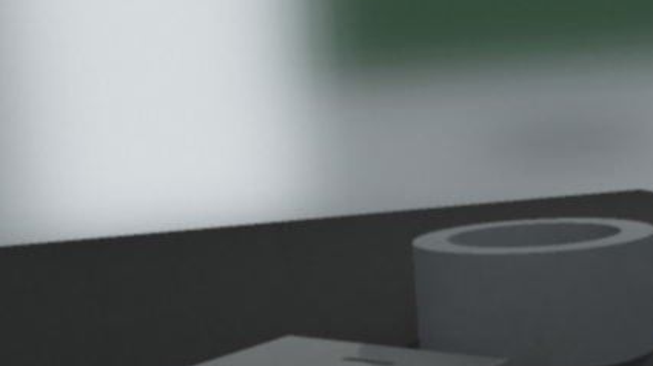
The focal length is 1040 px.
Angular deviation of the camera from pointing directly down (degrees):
86
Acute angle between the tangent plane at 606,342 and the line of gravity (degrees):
0
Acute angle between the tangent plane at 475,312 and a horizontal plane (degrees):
90
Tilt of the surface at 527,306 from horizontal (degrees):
90
